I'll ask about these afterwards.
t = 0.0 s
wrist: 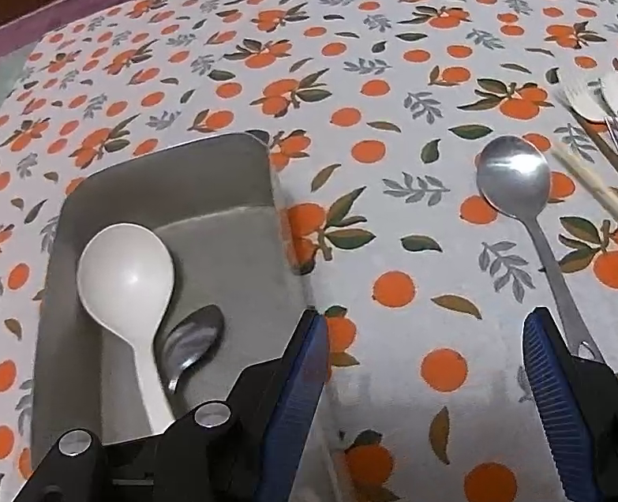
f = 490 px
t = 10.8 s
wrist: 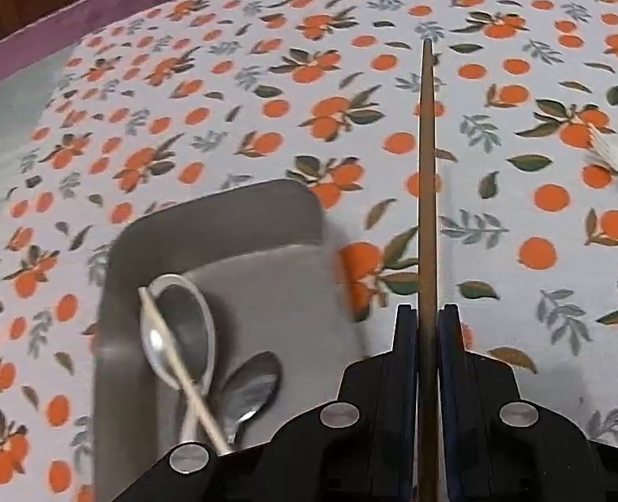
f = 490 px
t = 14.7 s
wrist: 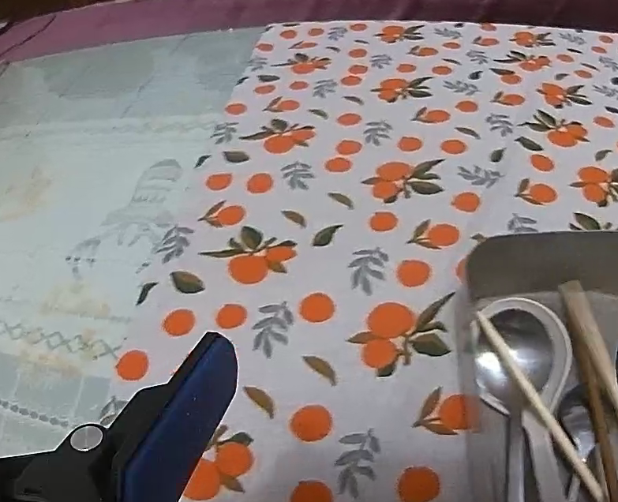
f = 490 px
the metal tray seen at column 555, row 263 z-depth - 10 in
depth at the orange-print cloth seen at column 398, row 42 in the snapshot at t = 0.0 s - 15 in
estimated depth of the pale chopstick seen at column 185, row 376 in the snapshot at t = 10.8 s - 9 in
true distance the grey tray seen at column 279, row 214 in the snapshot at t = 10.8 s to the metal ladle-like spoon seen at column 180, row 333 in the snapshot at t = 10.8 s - 3 in
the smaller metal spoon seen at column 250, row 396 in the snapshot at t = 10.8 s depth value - 9 in
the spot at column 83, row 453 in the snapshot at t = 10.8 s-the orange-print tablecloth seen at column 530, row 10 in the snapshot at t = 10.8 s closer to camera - The spot at column 83, row 453 in the snapshot at t = 10.8 s
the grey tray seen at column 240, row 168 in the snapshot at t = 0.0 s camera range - 10 in
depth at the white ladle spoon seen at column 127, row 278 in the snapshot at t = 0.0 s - 10 in
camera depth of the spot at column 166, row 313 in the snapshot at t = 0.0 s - 10 in
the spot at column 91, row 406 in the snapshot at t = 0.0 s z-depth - 9 in
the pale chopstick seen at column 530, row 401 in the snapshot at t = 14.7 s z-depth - 8 in
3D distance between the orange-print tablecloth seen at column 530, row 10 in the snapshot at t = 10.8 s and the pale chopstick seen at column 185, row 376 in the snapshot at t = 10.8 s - 16 in
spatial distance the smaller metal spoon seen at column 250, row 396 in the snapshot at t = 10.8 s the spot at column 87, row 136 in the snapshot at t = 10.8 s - 13 in
